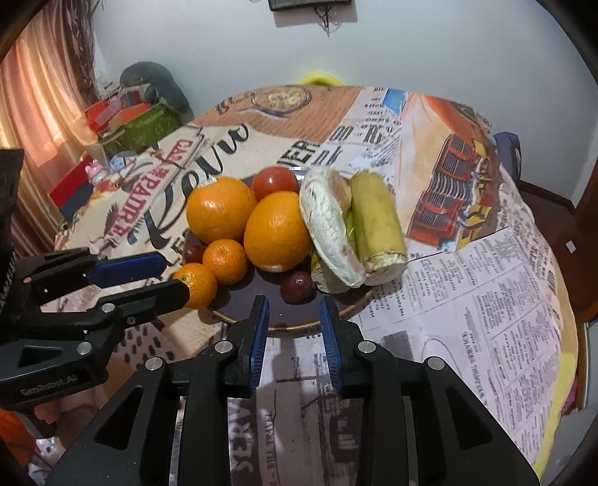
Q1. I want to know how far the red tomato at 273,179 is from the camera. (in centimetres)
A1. 21.7 cm.

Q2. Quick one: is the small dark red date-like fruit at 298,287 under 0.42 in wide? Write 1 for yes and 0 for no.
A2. 0

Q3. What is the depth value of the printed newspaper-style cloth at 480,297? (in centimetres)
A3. Maybe 14.5 cm.

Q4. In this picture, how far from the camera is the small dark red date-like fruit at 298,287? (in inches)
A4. It's about 6.5 in away.

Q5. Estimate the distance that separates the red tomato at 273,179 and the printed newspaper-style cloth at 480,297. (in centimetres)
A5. My estimate is 22.1 cm.

